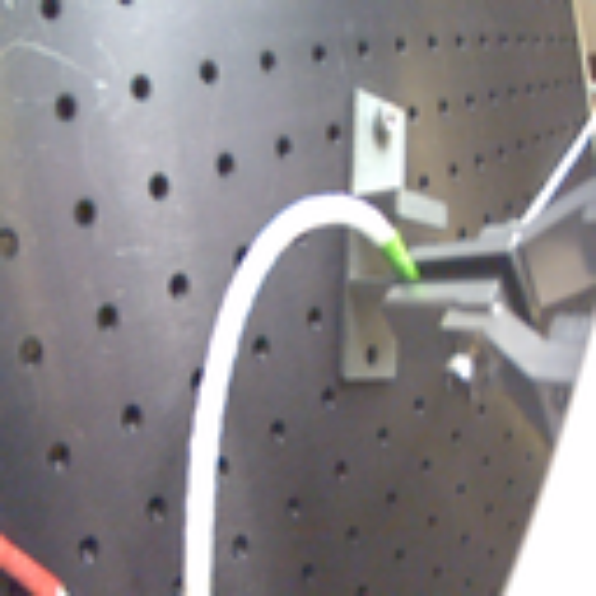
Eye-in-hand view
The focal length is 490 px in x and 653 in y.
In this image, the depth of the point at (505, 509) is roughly 11.0 in.
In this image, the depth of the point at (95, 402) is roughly 5.5 in.
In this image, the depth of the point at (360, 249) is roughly 7.6 in.
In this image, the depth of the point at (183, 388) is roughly 6.1 in.
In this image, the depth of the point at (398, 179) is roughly 8.2 in.
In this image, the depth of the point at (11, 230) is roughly 5.0 in.
